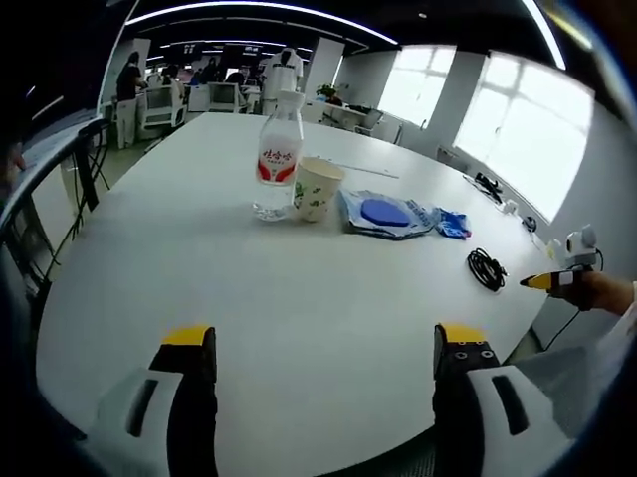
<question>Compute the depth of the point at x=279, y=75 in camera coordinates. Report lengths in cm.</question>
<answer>199 cm.</answer>
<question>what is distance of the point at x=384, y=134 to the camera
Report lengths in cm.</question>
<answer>373 cm.</answer>
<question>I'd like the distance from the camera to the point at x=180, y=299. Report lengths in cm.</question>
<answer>16 cm.</answer>
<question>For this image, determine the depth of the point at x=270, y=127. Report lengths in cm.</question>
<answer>21 cm.</answer>
